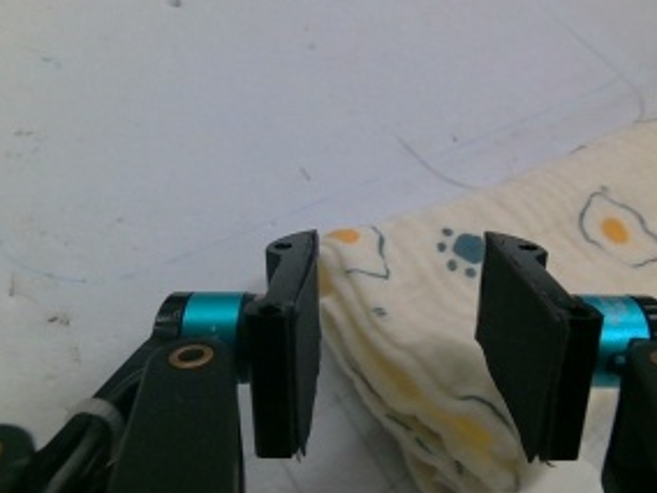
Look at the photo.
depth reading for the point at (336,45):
21.5 cm
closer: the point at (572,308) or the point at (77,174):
the point at (572,308)
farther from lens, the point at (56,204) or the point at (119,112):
the point at (119,112)
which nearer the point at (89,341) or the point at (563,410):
the point at (563,410)
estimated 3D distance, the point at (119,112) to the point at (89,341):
8.2 cm
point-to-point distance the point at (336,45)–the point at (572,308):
17.7 cm
